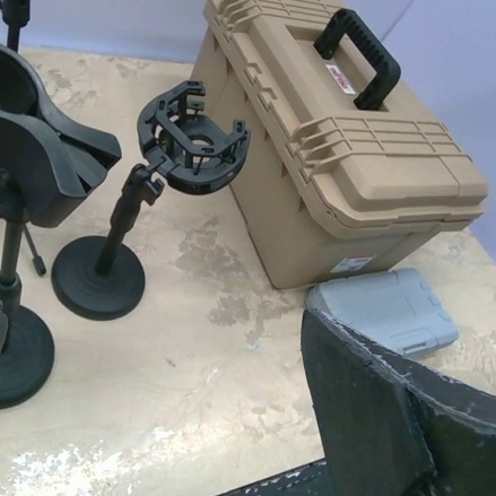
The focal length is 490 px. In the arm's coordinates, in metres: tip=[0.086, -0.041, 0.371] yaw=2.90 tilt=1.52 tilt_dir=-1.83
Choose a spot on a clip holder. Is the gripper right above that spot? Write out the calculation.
Clip holder: pixel (15, 141)
Going straight down, the gripper lands: below the picture
Error right in the picture: about -0.061 m
Error up in the picture: about 0.115 m
Picture right, in the arm's axes = (cos(yaw), sin(yaw)) = (cos(2.90), sin(2.90)) = (-0.971, 0.239)
Picture up, in the arm's axes = (-sin(yaw), cos(yaw)) = (-0.239, -0.971)
Move = error right * picture right + error up * picture up = -0.061 * (-0.971, 0.239) + 0.115 * (-0.239, -0.971) = (0.032, -0.126) m
Target = tip + move = (0.086, -0.041) + (0.032, -0.126) = (0.118, -0.167) m
Distance to move = sqrt(0.032^2 + (-0.126)^2) = 0.130 m
Lined up (within 0.02 m)? 0.130 >= 0.02, so no
